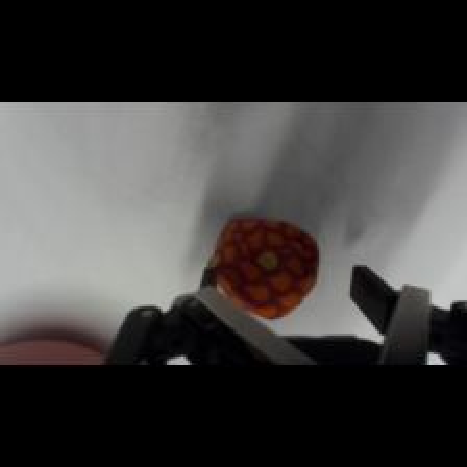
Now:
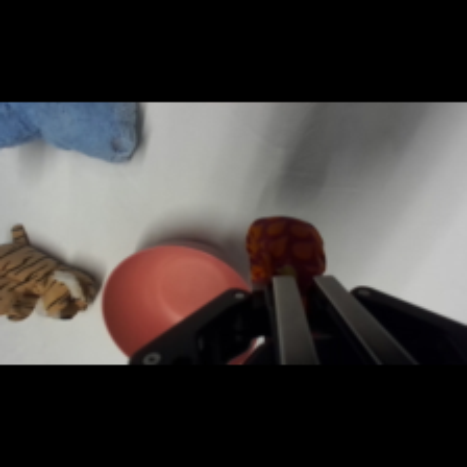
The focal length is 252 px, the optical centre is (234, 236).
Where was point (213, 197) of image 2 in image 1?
[76, 273]
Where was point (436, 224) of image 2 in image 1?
hidden
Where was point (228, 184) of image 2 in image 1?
[95, 256]
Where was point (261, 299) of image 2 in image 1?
on the gripper
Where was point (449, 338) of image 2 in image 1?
on the gripper
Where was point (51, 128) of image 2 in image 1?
out of view
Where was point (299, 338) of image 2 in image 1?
on the gripper
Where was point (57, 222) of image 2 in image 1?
out of view
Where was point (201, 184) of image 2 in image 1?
[55, 257]
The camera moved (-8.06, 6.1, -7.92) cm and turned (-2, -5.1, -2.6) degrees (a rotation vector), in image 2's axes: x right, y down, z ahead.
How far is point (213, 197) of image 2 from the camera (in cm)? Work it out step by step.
In image 1: (76, 273)
Lens distortion: small
With the camera's turn undone = (76, 273) rotated by (2, 5.1, 2.6) degrees = (105, 256)
Disparity in x = 105 - 213 = -108 px
Pixels from centre = 105 - 234 = -129 px
Depth = (focal length · move right - pixels from centre · move ahead) / disparity = (252 · (-8.06) - (-129) · (-7.92)) / (-108) = (-2031.12 - 1021.68) / (-108) = -3052.8 / (-108) = 28.3 cm
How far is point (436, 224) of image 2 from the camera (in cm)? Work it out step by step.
In image 1: hidden, so can't triangulate
Depth by eye ≈ 26.9 cm
